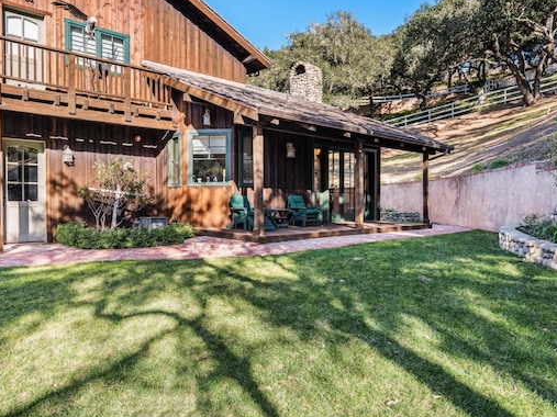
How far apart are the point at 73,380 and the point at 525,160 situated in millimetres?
14804

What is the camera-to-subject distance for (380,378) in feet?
8.48

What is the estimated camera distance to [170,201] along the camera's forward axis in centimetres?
913

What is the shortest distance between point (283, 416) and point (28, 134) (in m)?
7.78

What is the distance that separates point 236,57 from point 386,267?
860 cm

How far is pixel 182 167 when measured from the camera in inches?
348

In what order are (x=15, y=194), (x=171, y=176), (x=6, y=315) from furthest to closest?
(x=171, y=176) > (x=15, y=194) > (x=6, y=315)

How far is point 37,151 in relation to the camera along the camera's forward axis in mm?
7775

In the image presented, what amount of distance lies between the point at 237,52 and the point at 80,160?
5781 millimetres

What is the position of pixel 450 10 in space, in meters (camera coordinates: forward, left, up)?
(21.24, -9.35, 10.80)

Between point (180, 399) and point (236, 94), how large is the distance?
21.6 feet

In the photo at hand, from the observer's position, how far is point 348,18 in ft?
110

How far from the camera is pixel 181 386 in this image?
2.40m

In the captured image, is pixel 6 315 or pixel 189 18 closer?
pixel 6 315

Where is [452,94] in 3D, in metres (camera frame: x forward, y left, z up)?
(34.93, -15.43, 10.16)

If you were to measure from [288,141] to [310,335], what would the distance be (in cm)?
746

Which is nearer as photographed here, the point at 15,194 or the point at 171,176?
the point at 15,194

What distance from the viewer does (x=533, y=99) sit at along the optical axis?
2534 cm

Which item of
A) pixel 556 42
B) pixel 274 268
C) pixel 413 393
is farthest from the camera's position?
pixel 556 42

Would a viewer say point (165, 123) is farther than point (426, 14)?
No

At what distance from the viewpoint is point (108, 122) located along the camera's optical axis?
768cm

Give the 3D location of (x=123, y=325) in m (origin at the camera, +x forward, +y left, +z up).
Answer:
(3.18, 1.30, -0.98)

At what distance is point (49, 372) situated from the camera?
2.49 m
